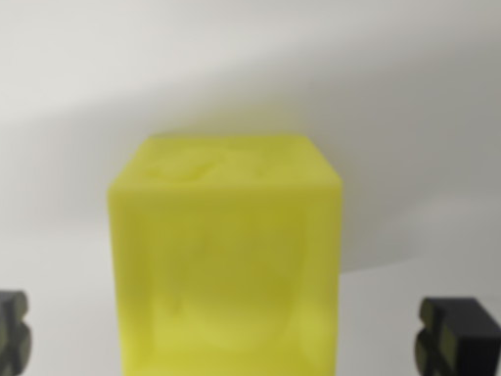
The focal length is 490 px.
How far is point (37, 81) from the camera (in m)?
0.156
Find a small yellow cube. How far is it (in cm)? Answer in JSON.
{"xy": [225, 223], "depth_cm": 11.3}
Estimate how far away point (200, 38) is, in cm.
15.2
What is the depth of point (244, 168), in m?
0.124
